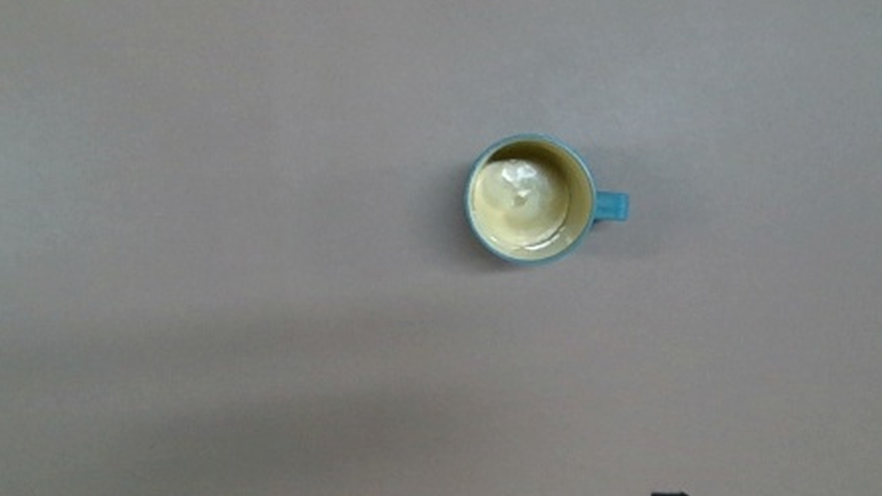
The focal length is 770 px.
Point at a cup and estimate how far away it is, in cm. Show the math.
Location: (534, 204)
Edge pixels: (493, 254), (580, 155)
Size in pixels = √((580 − 493)² + (254 − 155)²) = 132 px
Actual size ≈ 9.3 cm
Distance = focal length × actual size / size in pixels = 770 × 9.3 / 132 = 54.3 cm
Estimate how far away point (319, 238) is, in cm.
57.3
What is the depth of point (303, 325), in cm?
57.5
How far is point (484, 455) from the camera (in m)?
0.58
